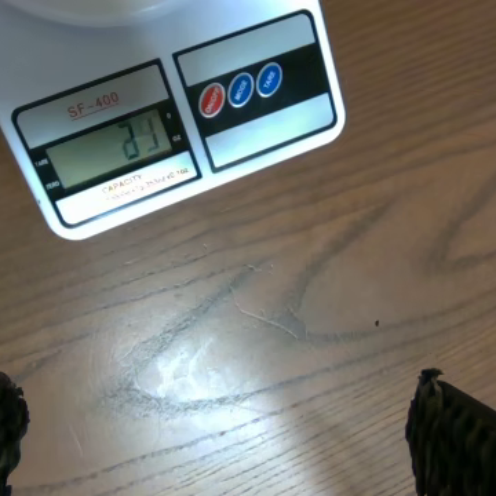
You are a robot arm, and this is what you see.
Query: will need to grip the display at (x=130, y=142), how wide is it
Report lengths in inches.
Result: 0.7 in
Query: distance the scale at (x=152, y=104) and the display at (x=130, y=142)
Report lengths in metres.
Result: 0.019 m
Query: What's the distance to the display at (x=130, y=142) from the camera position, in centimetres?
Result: 19.8 cm
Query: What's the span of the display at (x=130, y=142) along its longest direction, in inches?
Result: 2.0 in
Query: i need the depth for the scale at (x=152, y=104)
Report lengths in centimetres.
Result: 19.6 cm
